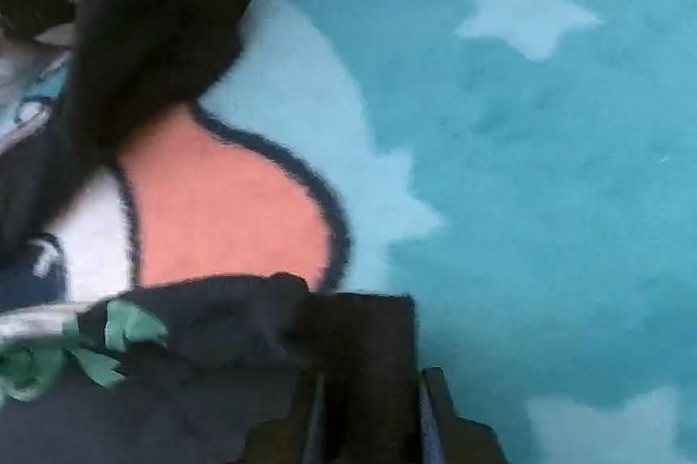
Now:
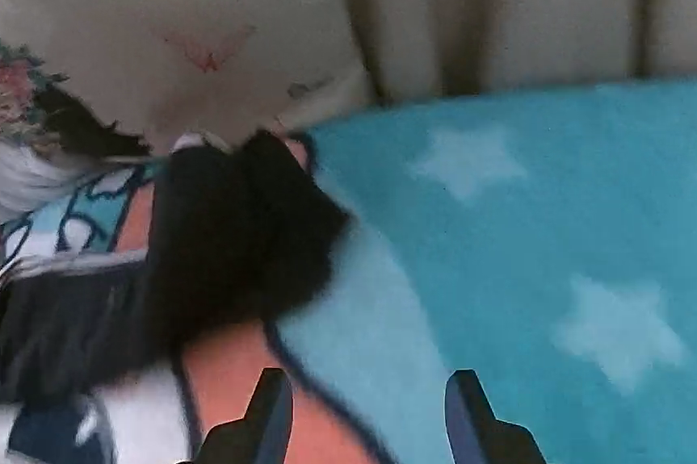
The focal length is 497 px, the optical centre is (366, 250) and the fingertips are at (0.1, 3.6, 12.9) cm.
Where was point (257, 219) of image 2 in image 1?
[165, 3]
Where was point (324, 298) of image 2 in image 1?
[240, 65]
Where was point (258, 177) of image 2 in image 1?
out of view
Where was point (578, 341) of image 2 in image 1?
[486, 29]
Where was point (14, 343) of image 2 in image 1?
out of view
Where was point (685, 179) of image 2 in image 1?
out of view
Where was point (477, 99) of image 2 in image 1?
out of view
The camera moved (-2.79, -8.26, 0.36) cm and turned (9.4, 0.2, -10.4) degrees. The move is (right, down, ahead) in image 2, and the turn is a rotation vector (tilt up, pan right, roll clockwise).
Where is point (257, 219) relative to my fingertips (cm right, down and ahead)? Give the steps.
Same point in image 1: (165, 3)
Lens distortion: too large to triangulate
Depth by eye ≈ 21.3 cm
Right of the camera = (x - centre x) · depth / focal length = (257 - 366) · 21.3 / 497 = -4.7 cm
Down from the camera = (y - centre y) · depth / focal length = (219 - 250) · 21.3 / 497 = -1.3 cm
From the fingertips = (right, down, depth) - fingertips = (-4.7, -1.3, 21.3) - (0.1, 3.6, 12.9) = (-4.8, -4.9, 8.4) cm
Between the fingers? no
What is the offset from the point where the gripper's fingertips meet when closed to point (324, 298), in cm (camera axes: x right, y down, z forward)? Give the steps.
Same point in image 1: (240, 65)
Lens distortion: too large to triangulate
Depth by eye ≈ 22.5 cm
Right of the camera = (x - centre x) · depth / focal length = (324 - 366) · 22.5 / 497 = -1.9 cm
Down from the camera = (y - centre y) · depth / focal length = (298 - 250) · 22.5 / 497 = 2.2 cm
From the fingertips = (right, down, depth) - fingertips = (-1.9, 2.2, 22.5) - (0.1, 3.6, 12.9) = (-2.0, -1.4, 9.6) cm
Between the fingers? no
